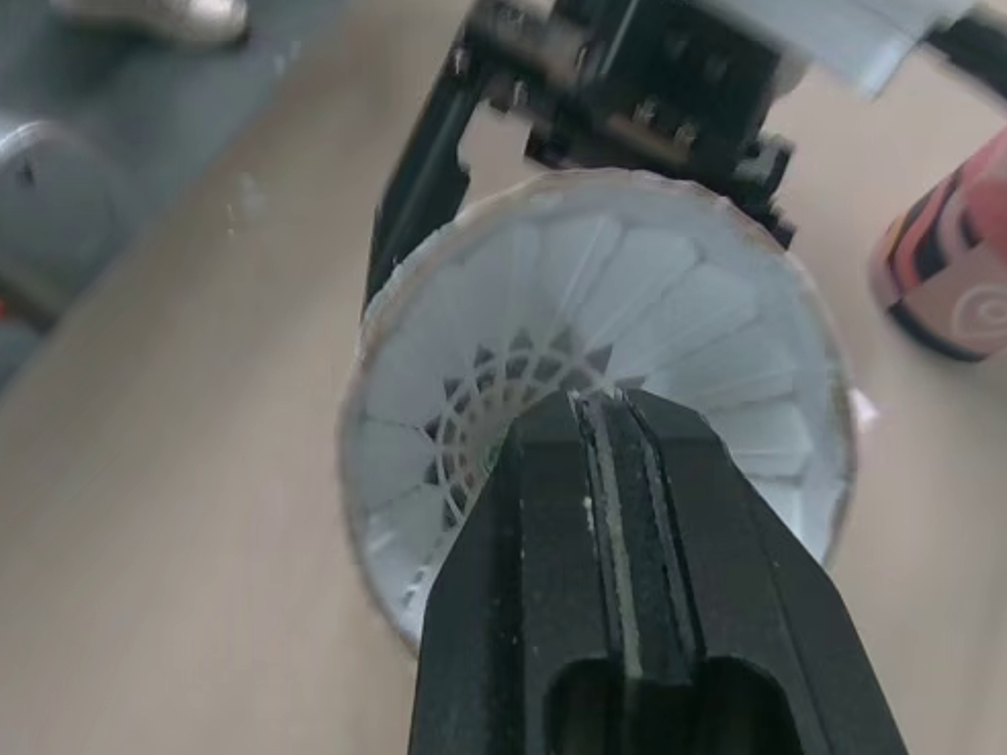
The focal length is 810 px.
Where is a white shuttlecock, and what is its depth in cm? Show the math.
Pixel: (578, 279)
Opposite edges: (340, 439), (830, 335)
Span in the image = sqrt((830 - 340)**2 + (439 - 335)**2) = 501 px
Real span ~ 6.6 cm
Depth = focal length * real span / span in the image = 810 * 6.6 / 501 = 10.7 cm
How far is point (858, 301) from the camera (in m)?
0.286
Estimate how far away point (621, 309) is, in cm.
11.9
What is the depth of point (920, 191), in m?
0.314
